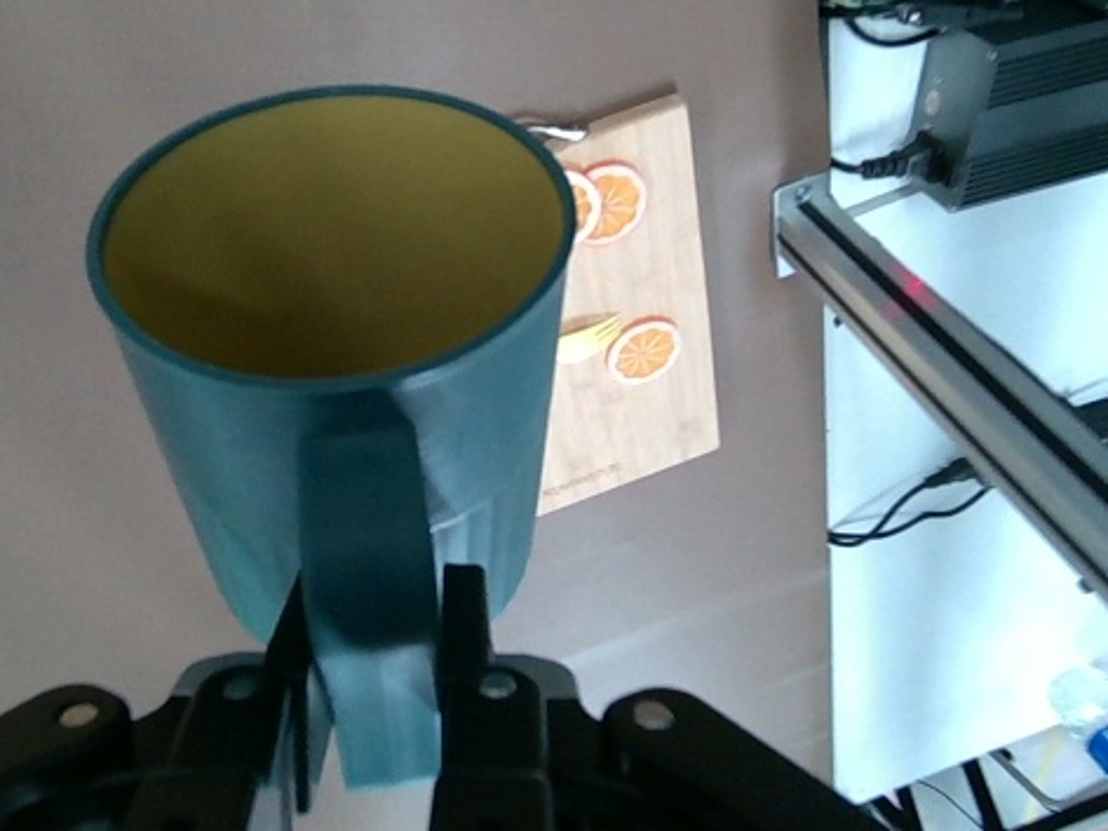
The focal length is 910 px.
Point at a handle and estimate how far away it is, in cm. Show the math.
Position in the image: (362, 515)
Opposite edges: (303, 596), (434, 585)
Span in pixels = sqrt((434 - 303)^2 + (596 - 585)^2) = 131 px
Real span ≈ 1.8 cm
Distance = focal length * real span / span in pixels = 910 * 1.8 / 131 = 12.5 cm
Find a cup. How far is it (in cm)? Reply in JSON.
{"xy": [327, 268], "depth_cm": 20.0}
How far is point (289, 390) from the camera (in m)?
0.12
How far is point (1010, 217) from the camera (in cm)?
69.9
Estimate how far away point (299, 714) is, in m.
0.13
